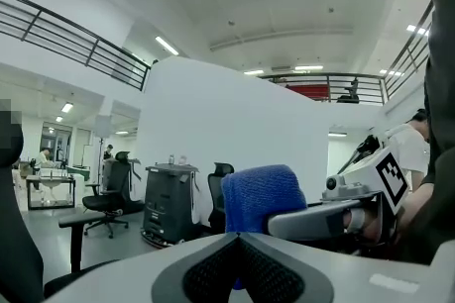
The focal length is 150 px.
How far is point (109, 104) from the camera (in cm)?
260.8
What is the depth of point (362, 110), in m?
2.771
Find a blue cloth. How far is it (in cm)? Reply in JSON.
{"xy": [260, 197], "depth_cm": 14.4}
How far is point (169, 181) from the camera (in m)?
1.715
